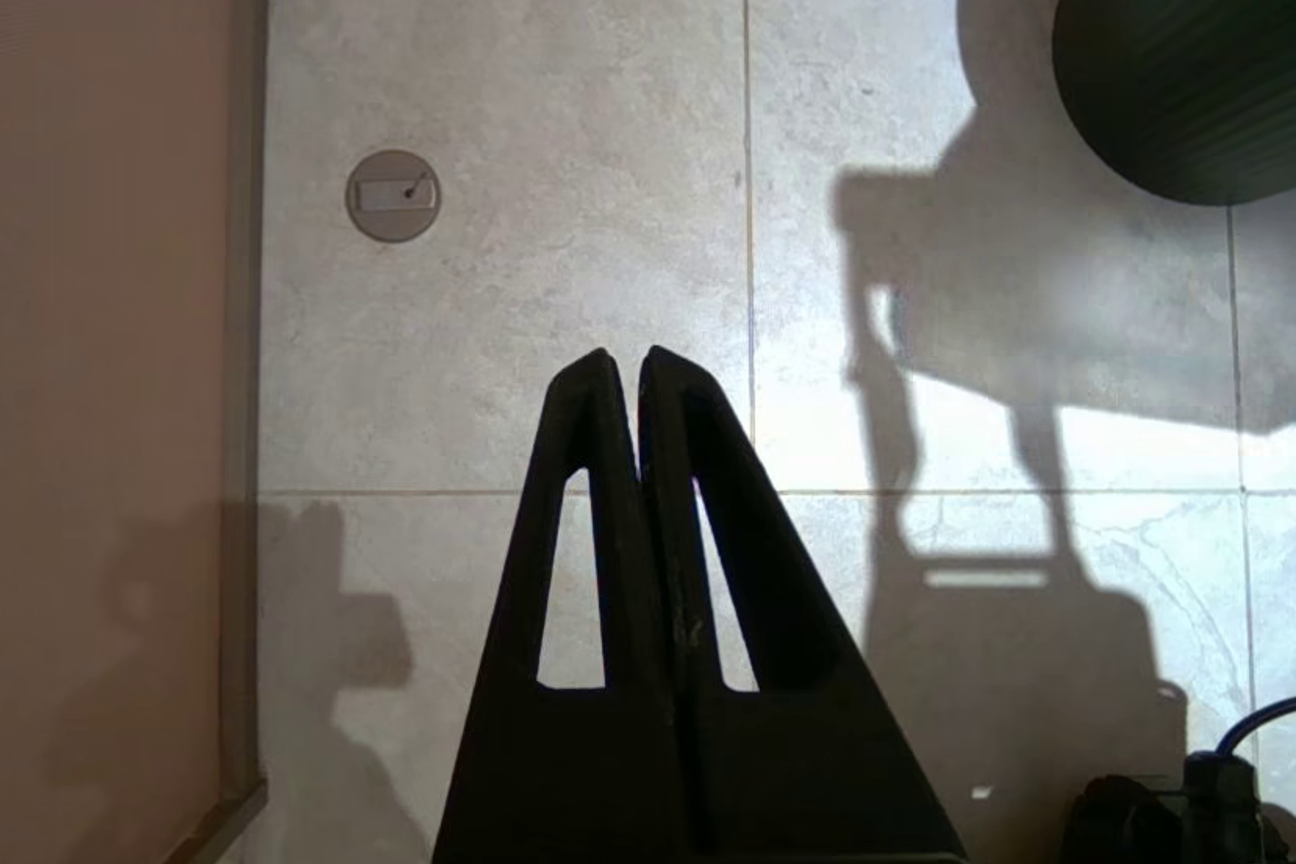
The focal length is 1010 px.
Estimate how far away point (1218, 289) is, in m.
0.62
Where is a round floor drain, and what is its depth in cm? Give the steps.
Location: (394, 186)
Edges: (346, 196), (440, 196)
Size in the image = 440 - 346 = 94 px
Real size ~ 5.8 cm
Distance from the camera = focal length * real size / size in the image = 1010 * 5.8 / 94 = 62.3 cm
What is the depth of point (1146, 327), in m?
0.62
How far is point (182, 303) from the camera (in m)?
0.51
